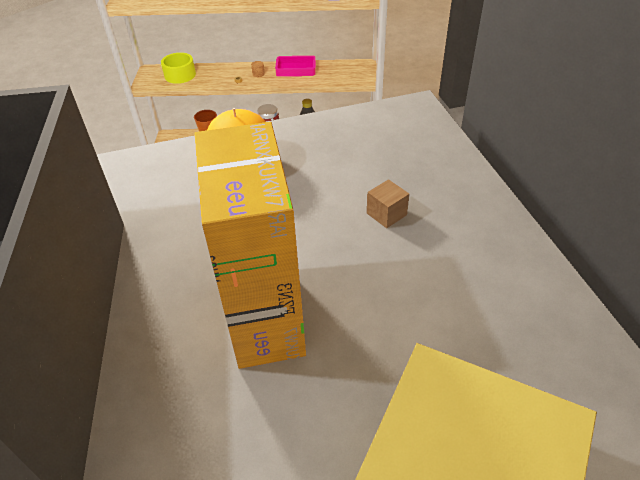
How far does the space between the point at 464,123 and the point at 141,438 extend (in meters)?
0.628

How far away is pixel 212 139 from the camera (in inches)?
16.51

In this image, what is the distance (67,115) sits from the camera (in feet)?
1.565

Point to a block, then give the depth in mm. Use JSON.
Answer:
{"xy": [387, 203], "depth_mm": 578}

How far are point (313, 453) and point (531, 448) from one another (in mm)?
165

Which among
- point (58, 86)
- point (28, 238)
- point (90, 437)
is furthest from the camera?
point (58, 86)

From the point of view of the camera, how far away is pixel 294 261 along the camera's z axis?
40.1 cm

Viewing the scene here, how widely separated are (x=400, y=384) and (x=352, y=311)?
154 mm

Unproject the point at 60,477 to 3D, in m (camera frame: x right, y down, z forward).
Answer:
(-0.176, 0.161, 0.386)

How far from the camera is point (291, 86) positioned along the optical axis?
1603mm

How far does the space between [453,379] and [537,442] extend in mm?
62

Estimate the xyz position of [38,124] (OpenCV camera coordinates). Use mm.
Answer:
(-250, -102, 504)

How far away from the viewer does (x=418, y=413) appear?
14.15 inches

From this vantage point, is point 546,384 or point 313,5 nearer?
point 546,384

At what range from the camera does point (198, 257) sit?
57.6 cm

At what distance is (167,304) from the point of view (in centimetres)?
53.5

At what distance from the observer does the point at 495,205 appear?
0.616 meters

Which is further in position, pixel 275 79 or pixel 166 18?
pixel 166 18
